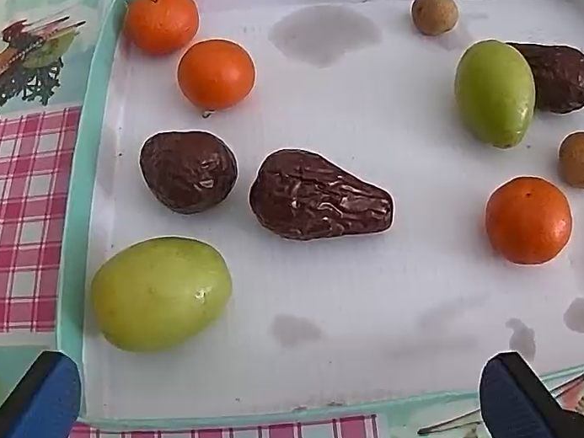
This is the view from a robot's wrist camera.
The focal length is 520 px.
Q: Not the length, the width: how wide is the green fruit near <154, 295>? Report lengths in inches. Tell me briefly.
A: Probably around 1.9 in.
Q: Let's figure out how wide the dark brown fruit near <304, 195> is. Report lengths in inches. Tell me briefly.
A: The dark brown fruit near <304, 195>: about 1.2 in.
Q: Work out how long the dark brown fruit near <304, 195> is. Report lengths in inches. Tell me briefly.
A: Looks like 2.0 in.
